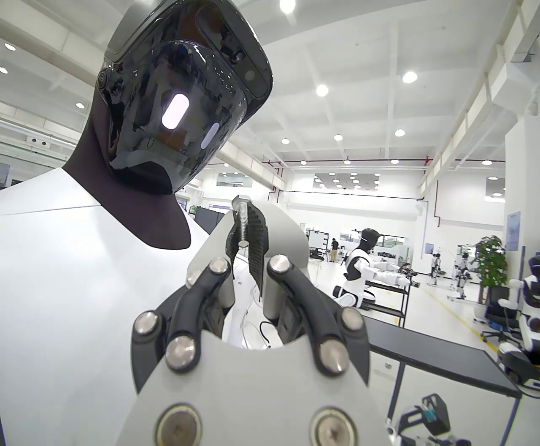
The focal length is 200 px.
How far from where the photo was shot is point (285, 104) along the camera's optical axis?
5.095 metres

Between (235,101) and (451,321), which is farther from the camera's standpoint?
(451,321)

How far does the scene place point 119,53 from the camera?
174mm

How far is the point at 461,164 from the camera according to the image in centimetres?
524.2

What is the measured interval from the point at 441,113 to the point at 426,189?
255.7cm

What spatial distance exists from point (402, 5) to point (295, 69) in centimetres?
201.6

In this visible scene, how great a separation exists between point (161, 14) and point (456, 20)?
464.7 cm

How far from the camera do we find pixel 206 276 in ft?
0.267

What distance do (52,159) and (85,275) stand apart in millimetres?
5656

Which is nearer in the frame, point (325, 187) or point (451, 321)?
point (451, 321)

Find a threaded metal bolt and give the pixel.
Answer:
(242, 225)

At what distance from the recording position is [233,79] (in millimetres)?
217

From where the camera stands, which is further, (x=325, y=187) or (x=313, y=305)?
(x=325, y=187)

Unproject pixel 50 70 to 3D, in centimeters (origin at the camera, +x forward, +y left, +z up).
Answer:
(375.5, 414.3, 294.4)

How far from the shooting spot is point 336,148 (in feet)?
20.526

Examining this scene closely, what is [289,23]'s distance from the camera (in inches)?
130.42

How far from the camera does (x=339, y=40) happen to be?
3.340 meters

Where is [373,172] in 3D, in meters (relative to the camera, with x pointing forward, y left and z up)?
(6.847, -3.979, 1.528)
